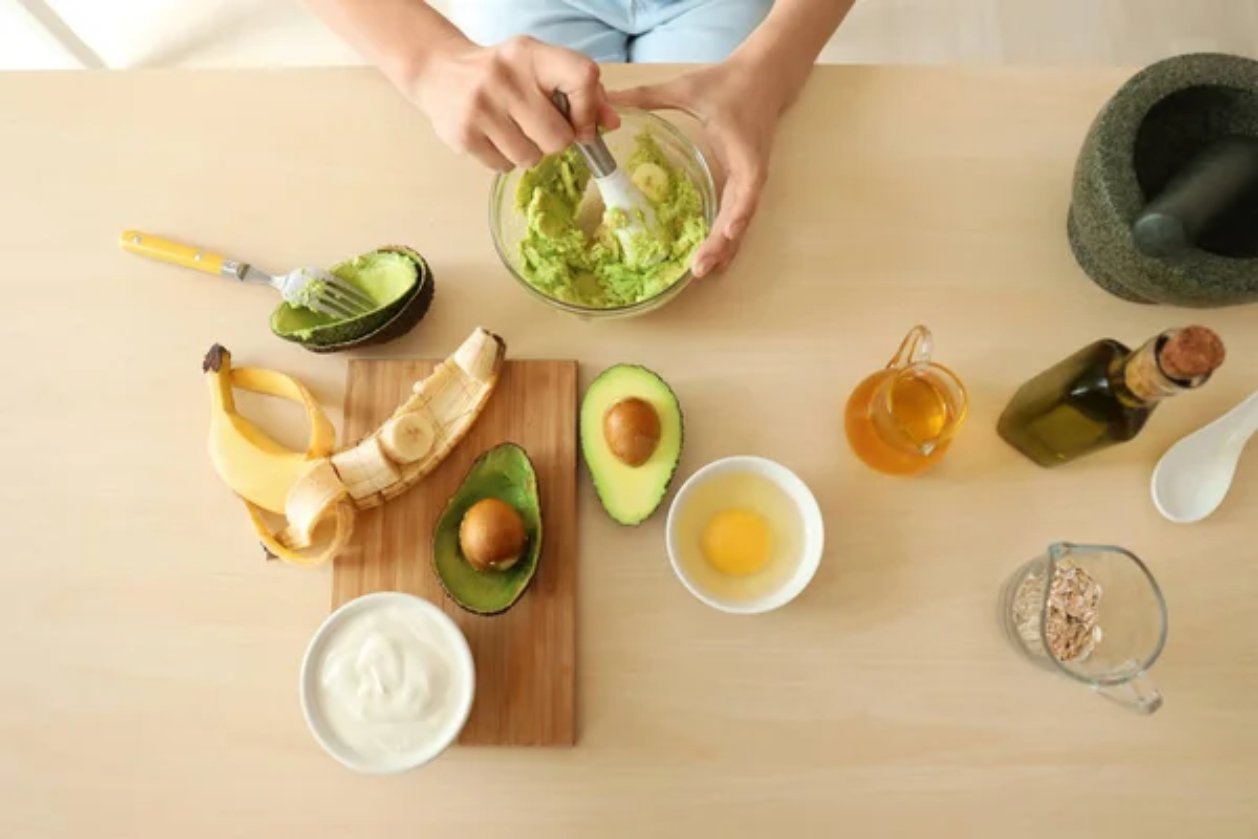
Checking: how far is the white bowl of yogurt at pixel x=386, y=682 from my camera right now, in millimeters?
770

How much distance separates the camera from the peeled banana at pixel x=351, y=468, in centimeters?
82.7

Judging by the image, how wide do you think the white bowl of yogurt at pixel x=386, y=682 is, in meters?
0.114

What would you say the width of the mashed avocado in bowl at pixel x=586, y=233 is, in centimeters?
12.6

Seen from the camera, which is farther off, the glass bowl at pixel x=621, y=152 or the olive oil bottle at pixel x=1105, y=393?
glass bowl

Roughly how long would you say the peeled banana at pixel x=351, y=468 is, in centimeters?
19.3

